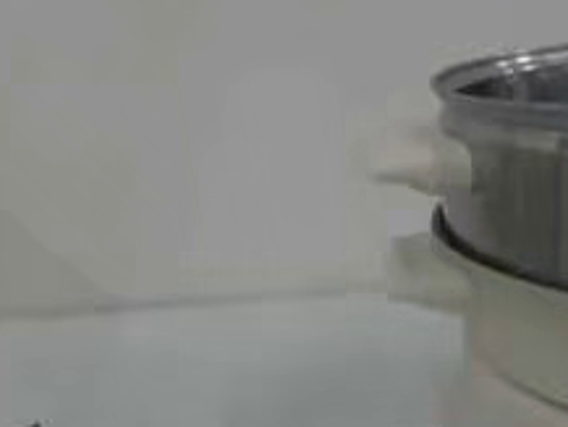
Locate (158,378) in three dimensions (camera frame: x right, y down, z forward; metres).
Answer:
(-0.097, 0.126, 0.647)

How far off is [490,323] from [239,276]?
0.395 meters

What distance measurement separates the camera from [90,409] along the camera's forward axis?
24.02 inches

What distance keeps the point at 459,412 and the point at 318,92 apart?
13.66 inches

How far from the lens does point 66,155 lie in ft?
2.482

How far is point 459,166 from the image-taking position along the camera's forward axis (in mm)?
407

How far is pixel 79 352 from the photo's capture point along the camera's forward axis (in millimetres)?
700

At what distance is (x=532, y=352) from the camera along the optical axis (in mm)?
396

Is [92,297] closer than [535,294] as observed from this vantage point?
No

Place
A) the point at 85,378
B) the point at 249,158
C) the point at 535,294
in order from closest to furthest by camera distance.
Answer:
1. the point at 535,294
2. the point at 85,378
3. the point at 249,158

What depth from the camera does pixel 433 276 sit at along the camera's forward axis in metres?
0.442

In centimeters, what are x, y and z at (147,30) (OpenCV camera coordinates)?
(-11.8, -15.5, 72.9)

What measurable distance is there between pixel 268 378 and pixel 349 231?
0.190 metres

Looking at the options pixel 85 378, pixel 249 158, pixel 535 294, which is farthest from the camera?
pixel 249 158

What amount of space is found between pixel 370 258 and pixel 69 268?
0.903 feet

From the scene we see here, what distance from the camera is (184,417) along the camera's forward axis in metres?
0.589

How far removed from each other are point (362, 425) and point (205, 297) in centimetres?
26.3

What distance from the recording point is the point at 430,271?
44.5 cm

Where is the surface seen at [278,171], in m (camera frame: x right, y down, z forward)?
(-0.007, -0.036, 0.763)

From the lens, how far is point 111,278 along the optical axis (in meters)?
0.786

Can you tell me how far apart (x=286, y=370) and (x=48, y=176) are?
11.24 inches

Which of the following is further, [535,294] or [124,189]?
[124,189]
